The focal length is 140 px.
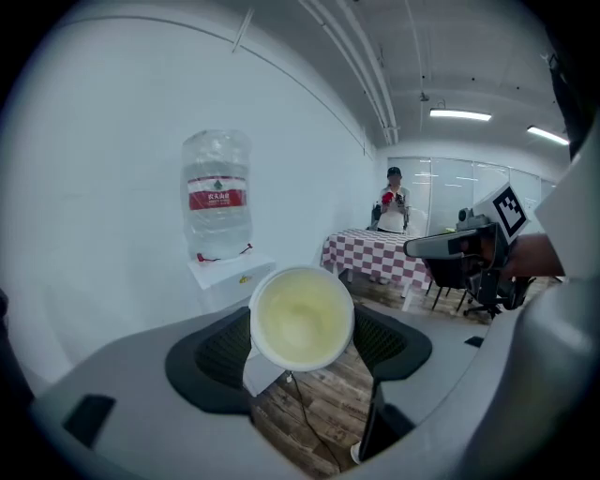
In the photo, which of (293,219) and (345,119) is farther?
(345,119)

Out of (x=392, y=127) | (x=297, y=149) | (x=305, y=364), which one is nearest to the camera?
(x=305, y=364)

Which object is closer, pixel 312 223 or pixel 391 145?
pixel 312 223

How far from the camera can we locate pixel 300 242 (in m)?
1.13

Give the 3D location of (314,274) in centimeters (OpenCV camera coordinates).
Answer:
(0.9, 2.4, 9.8)

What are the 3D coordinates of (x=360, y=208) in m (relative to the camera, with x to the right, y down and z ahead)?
(1.010, -0.535, 2.276)

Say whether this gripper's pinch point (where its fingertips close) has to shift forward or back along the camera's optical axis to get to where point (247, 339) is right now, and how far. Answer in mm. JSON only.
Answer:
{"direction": "back", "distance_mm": 37}

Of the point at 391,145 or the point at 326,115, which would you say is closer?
the point at 326,115

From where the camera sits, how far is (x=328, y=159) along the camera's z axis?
130.2 centimetres

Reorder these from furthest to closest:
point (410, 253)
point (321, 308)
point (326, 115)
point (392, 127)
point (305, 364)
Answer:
1. point (392, 127)
2. point (326, 115)
3. point (410, 253)
4. point (321, 308)
5. point (305, 364)

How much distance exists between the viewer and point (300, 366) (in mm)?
67

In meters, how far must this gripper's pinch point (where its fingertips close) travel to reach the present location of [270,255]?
0.82

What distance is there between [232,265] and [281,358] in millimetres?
466

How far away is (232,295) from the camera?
42.3 centimetres

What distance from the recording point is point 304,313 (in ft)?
0.31

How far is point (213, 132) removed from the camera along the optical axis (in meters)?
0.34

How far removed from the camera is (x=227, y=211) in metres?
0.42

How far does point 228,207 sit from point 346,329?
0.46 metres

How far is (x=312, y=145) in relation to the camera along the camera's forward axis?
1.08 m

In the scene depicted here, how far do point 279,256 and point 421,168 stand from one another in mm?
3886

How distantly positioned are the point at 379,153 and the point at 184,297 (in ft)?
14.58

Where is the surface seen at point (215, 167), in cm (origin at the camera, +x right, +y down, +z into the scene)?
(-26.1, -22.2, 36.5)

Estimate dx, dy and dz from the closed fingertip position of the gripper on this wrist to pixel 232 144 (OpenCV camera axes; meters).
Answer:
(-0.233, -0.369, 0.281)

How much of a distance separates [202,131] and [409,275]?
1.46m

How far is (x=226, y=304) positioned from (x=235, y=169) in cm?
44.6

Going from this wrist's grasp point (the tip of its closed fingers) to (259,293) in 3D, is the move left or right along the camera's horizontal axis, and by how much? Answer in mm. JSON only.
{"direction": "left", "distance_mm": 36}

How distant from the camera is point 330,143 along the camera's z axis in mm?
1300
